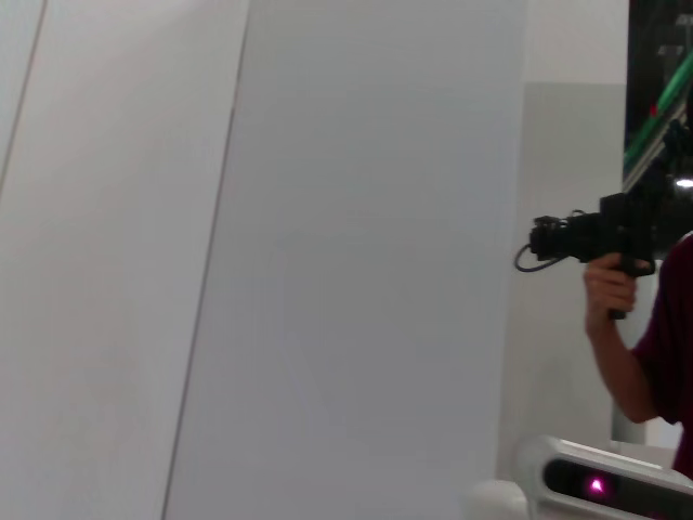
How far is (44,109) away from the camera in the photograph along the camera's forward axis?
0.521 meters

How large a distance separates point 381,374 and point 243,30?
0.505 meters

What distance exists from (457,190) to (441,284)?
123 millimetres

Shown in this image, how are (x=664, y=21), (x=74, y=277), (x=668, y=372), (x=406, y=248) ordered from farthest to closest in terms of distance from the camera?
(x=664, y=21) → (x=668, y=372) → (x=406, y=248) → (x=74, y=277)

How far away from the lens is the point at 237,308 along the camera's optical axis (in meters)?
0.820

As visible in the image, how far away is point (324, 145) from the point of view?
0.862 metres

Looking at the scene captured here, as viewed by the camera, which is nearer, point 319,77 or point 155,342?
point 155,342

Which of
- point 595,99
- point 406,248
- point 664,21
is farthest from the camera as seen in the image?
point 664,21

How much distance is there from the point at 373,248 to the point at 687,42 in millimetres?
5327

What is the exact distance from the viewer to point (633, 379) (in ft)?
3.531

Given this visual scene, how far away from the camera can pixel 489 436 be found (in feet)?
2.495

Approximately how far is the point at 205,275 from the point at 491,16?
510 mm

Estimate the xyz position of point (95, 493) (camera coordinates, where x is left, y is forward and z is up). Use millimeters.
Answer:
(231, 632, -219)

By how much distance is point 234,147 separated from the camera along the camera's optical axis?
0.872 m

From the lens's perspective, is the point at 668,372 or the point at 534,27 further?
the point at 534,27

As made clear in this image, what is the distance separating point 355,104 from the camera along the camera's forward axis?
0.873 meters

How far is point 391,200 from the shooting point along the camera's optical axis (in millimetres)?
835

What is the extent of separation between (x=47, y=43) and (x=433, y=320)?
500 mm

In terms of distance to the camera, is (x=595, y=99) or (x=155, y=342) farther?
(x=595, y=99)

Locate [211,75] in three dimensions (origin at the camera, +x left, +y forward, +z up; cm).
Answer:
(15.8, 82.3, 23.3)

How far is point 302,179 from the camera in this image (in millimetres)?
853

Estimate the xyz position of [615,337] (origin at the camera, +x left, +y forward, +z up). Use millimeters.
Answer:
(-437, 1053, -118)

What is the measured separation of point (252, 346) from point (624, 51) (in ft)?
5.724
